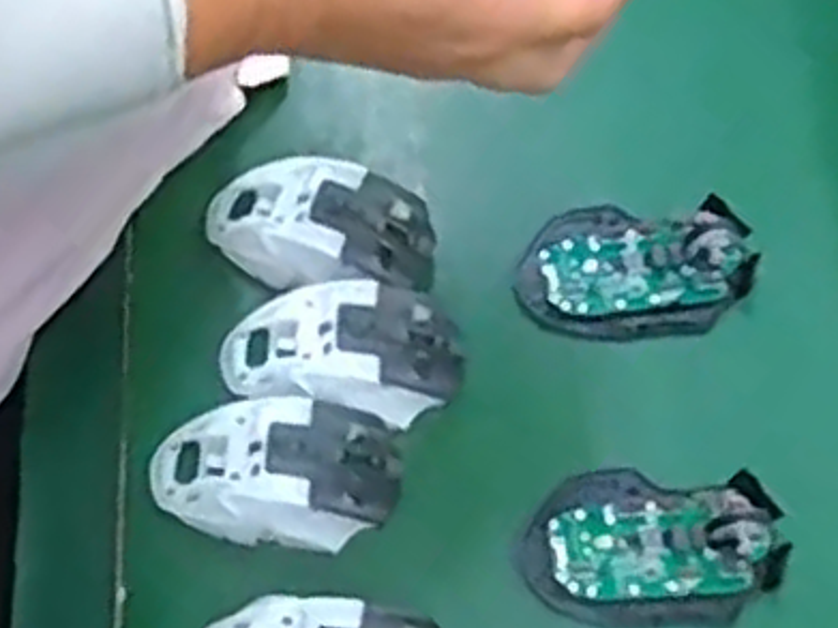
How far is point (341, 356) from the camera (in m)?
0.642
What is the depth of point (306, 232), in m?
0.671
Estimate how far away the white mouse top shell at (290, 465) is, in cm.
63.5
